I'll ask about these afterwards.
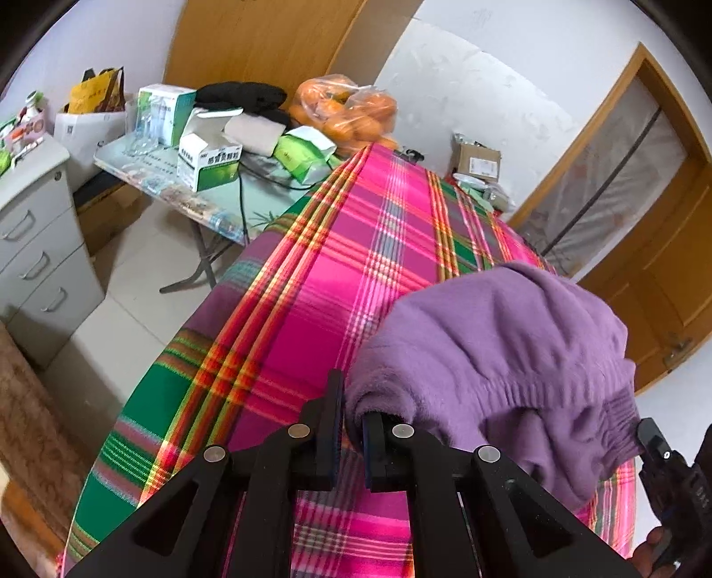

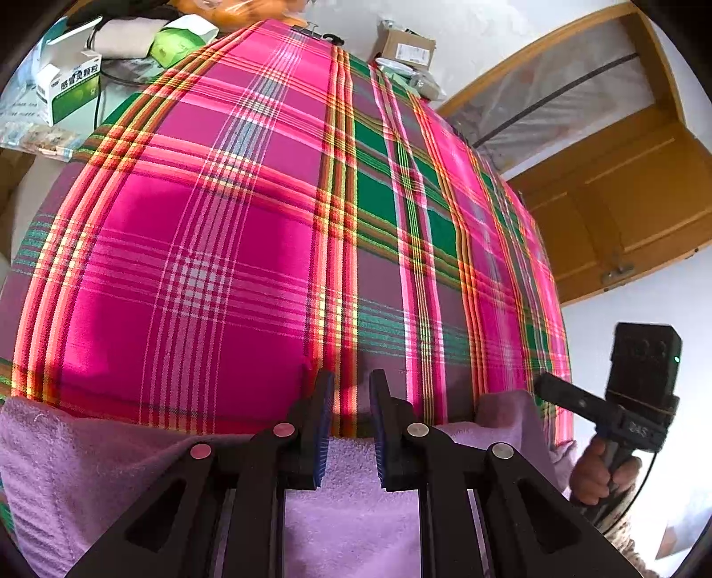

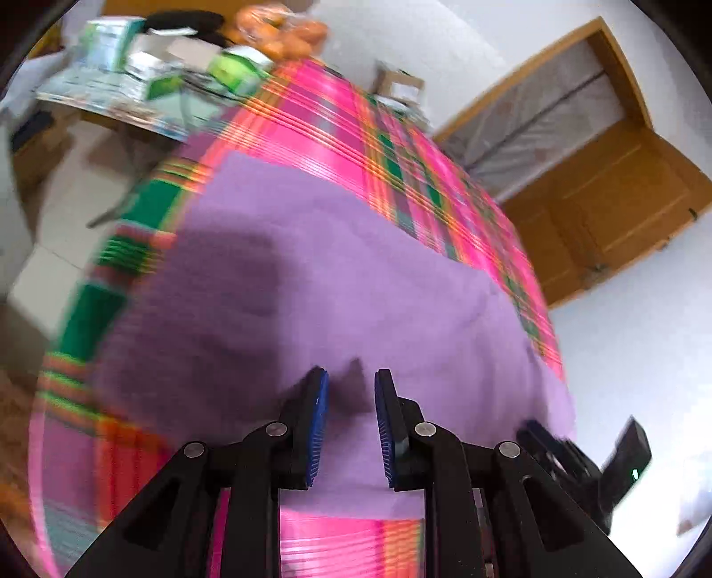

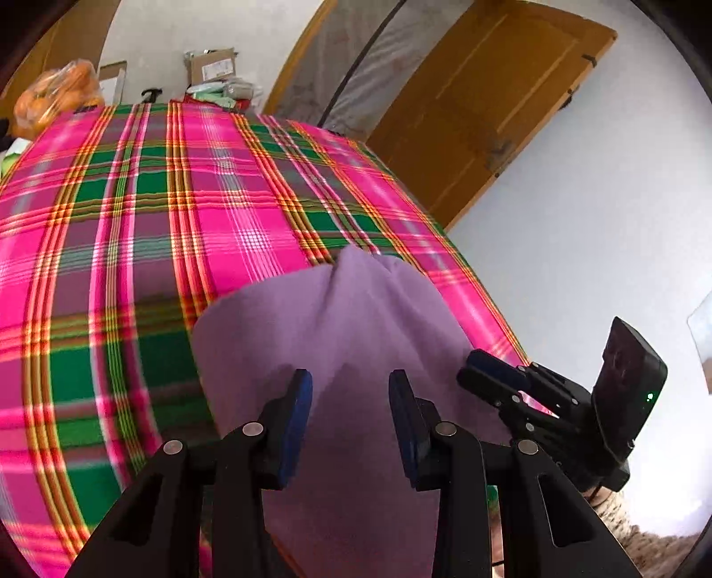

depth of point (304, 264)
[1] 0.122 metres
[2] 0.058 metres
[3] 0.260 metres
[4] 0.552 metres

[3]

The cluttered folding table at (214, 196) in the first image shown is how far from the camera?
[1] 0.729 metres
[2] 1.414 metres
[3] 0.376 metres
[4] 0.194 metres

[3]

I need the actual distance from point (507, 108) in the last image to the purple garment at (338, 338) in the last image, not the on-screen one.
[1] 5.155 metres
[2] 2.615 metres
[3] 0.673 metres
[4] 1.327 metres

[4]

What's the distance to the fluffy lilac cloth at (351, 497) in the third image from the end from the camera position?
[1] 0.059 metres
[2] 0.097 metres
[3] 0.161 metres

[2]

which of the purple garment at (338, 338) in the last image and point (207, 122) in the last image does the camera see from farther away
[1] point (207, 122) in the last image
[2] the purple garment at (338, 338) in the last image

[1]

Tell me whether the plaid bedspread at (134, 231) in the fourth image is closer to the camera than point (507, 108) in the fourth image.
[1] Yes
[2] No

[1]

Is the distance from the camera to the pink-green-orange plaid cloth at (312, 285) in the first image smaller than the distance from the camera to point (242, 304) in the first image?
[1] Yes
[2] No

[2]

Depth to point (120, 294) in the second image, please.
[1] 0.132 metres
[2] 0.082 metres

[2]

